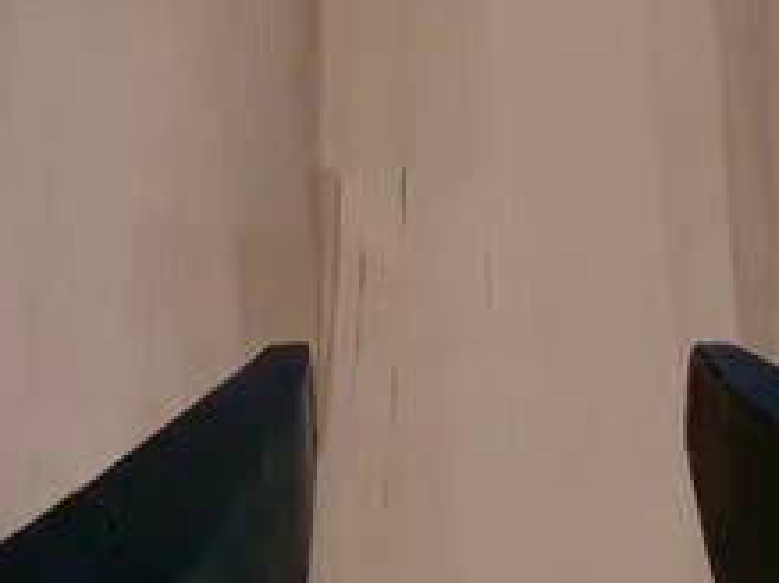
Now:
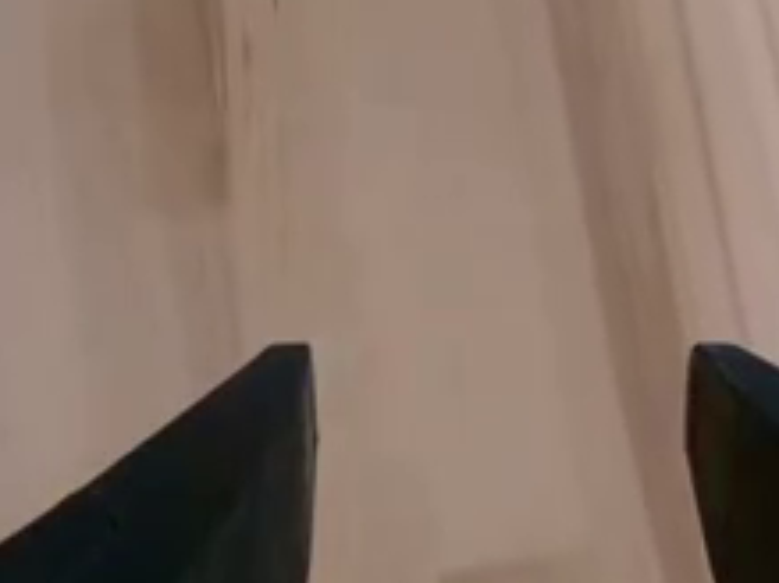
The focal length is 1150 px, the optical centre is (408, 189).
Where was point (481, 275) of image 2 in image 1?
[622, 561]
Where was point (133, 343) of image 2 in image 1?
out of view
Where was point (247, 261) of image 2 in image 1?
[339, 532]
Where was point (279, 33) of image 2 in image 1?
[403, 246]
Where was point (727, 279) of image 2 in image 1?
out of view
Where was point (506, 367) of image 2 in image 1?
out of view
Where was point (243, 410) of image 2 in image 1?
on the gripper
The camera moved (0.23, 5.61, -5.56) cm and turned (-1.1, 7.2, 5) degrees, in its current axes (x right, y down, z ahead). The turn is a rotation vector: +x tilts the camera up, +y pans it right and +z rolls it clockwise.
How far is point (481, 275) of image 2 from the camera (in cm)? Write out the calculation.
In image 1: (622, 561)
Lens distortion: small
Corrected for the turn = (622, 561) rotated by (1.1, -7.2, -5) degrees = (504, 517)
Shift in y = 517 - 275 = 242 px
Pixels from centre = 517 - 189 = 328 px
Depth = (focal length * move down - pixels from centre * move ahead) / shift = (1150 * 5.61 - 328 * (-5.56)) / 242 = (6451.5 - (-1823.68)) / 242 = 8275.18 / 242 = 34.2 cm
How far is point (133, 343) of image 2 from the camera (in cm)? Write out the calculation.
In image 1: out of view, so can't triangulate
Estimated depth ≈ 29.9 cm
